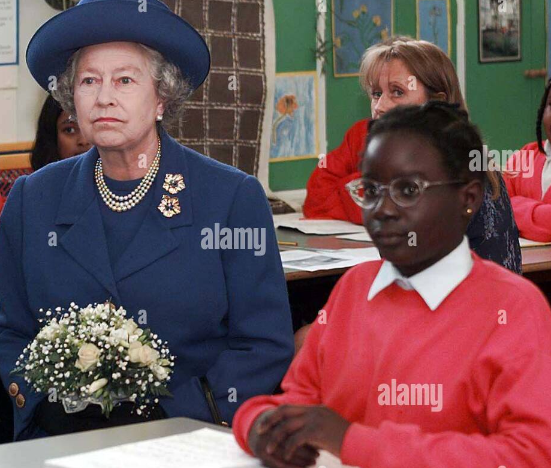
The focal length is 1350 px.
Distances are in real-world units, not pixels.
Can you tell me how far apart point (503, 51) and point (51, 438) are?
5.97m

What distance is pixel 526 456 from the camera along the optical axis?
78.2 inches

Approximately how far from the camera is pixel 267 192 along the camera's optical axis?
687cm

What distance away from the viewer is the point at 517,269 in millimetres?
3931

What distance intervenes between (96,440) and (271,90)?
4.52 metres

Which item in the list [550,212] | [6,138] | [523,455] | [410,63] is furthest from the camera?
[6,138]

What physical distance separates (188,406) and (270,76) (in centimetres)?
383

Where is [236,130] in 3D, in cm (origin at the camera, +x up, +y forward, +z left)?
(51, 666, 19)

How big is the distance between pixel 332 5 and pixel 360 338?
4.99 meters

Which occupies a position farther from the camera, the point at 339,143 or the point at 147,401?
the point at 339,143

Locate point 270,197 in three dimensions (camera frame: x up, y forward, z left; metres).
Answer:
(0.18, 6.89, 0.02)

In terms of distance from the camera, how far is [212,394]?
10.3 feet

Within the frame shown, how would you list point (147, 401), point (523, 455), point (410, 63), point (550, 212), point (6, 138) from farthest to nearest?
point (6, 138) → point (550, 212) → point (410, 63) → point (147, 401) → point (523, 455)

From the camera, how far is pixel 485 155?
244 centimetres

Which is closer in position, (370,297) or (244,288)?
(370,297)

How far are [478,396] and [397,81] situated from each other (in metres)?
2.49

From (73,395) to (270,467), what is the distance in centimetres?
84

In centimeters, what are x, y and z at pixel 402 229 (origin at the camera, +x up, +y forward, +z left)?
(1, 219, -20)

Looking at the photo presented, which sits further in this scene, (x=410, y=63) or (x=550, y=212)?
(x=550, y=212)

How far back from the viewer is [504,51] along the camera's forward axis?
7962mm

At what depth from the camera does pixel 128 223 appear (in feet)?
10.6

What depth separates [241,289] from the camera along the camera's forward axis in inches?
127

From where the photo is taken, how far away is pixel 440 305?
2.21 metres
